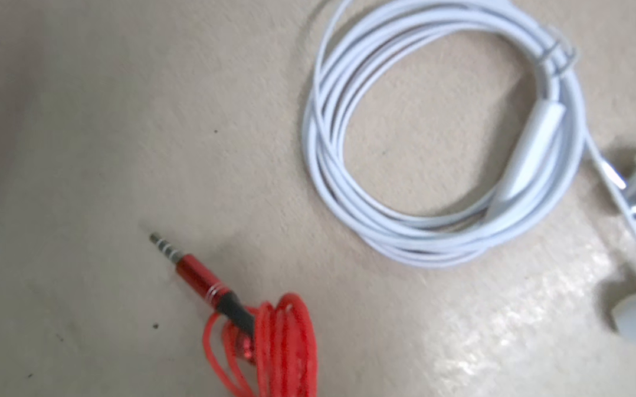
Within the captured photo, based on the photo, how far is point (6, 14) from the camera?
0.390ft

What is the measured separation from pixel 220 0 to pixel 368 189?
0.212ft

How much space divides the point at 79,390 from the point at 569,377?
5.74 inches

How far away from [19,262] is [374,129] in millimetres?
118

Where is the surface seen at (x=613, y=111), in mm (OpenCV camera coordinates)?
(74, -20, 107)

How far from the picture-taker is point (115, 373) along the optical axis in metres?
0.119

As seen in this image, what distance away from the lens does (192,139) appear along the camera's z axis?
11.5 centimetres

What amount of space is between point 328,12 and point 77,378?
13.0cm

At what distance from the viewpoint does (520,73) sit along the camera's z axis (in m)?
0.109

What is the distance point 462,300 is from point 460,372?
0.019 m

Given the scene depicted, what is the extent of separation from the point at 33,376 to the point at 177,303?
0.187 ft

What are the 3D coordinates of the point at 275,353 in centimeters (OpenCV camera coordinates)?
(-0.9, 3.0, 7.8)

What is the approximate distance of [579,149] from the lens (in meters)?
0.099

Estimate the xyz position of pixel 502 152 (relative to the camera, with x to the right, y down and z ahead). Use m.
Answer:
(0.048, -0.011, 0.110)

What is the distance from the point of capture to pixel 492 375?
4.33 inches

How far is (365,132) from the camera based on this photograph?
0.112 m

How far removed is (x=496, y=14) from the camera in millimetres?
103

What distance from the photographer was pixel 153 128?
11.6cm
